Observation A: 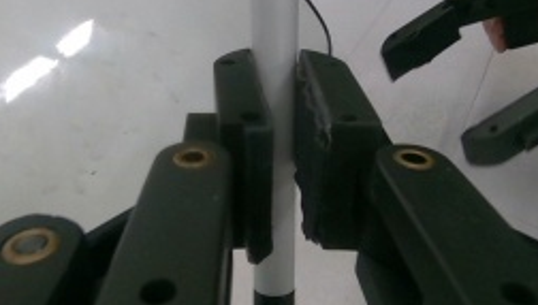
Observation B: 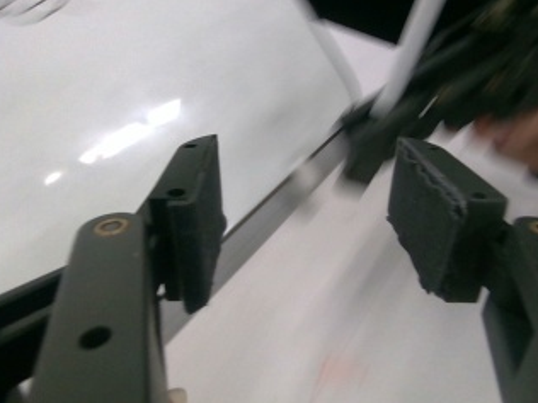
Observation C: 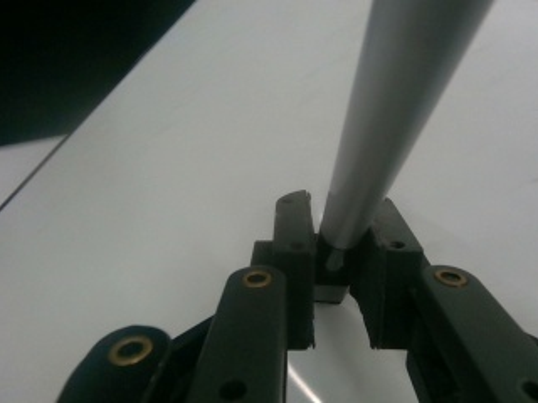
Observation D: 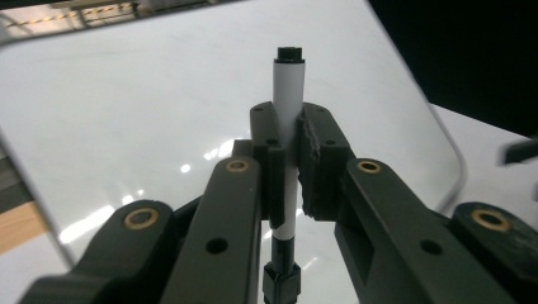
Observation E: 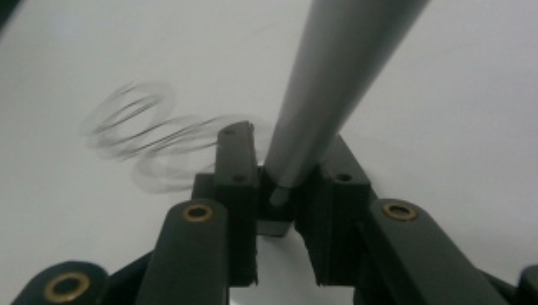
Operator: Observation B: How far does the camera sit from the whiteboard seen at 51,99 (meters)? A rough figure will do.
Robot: 0.19 meters.
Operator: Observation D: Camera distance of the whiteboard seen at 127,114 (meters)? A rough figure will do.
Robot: 0.19 meters.
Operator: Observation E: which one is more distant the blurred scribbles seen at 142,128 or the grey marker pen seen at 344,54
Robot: The blurred scribbles.
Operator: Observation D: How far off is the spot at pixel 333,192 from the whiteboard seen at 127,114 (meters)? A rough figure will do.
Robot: 0.16 meters.
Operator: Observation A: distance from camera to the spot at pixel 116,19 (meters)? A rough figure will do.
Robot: 0.21 meters.
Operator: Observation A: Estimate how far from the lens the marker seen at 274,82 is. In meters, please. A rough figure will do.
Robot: 0.11 meters.
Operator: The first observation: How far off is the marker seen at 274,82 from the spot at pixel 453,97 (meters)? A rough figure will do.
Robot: 0.26 meters.
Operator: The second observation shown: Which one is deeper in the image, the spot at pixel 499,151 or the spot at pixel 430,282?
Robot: The spot at pixel 499,151.
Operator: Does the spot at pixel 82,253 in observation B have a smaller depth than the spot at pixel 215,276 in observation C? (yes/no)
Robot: Yes.
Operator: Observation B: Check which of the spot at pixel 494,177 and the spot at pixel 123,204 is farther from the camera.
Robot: The spot at pixel 494,177.
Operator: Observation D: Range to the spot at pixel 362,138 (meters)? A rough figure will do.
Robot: 0.28 meters.
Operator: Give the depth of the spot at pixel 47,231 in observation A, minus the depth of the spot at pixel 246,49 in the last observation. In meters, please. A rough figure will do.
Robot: -0.08 meters.
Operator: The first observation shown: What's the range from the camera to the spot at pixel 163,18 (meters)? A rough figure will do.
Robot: 0.23 meters.
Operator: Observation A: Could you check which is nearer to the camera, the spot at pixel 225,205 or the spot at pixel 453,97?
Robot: The spot at pixel 225,205.
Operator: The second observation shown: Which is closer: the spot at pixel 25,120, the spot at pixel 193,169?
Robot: The spot at pixel 193,169.
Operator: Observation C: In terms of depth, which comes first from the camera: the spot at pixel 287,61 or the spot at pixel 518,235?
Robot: The spot at pixel 518,235.
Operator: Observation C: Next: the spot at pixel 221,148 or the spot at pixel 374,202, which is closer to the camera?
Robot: The spot at pixel 374,202.
